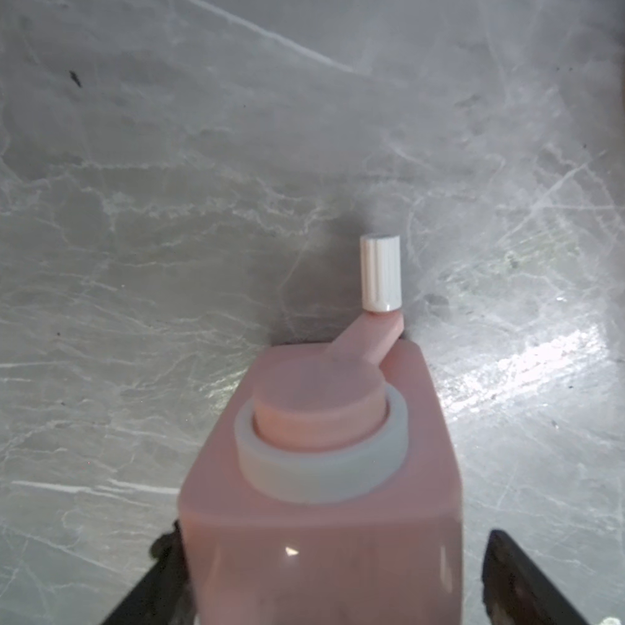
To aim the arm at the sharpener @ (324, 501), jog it 0.4 centimeters left and 2.9 centimeters up.
